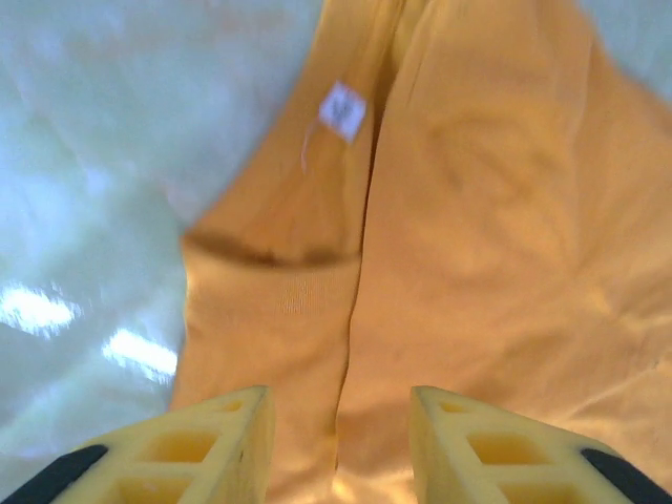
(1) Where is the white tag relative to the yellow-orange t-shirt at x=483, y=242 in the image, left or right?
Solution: Left.
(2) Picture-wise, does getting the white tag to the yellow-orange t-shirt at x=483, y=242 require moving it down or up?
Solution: Down.
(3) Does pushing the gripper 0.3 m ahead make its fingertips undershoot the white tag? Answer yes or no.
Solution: No.
